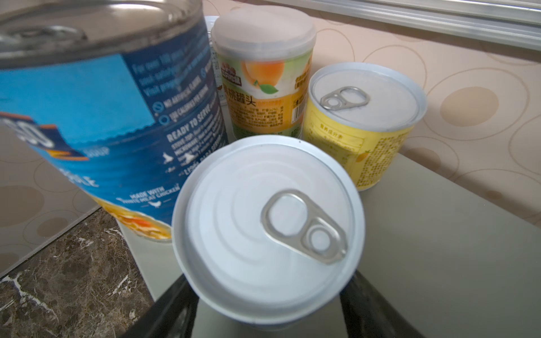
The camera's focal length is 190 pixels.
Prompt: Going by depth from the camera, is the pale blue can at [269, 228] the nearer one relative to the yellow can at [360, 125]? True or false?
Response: true

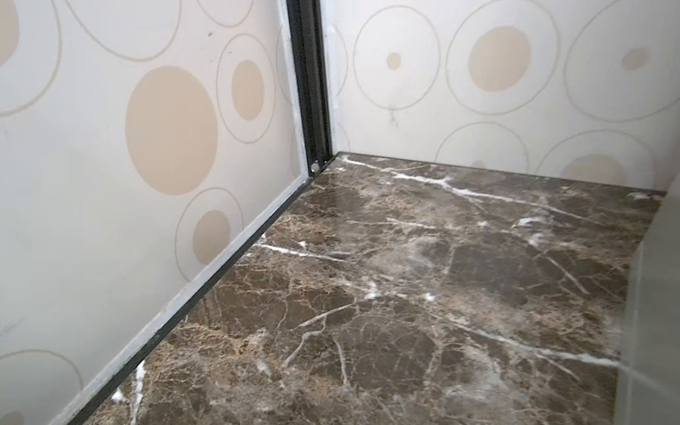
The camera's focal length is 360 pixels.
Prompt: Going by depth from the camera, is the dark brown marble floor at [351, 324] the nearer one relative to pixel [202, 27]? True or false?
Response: true

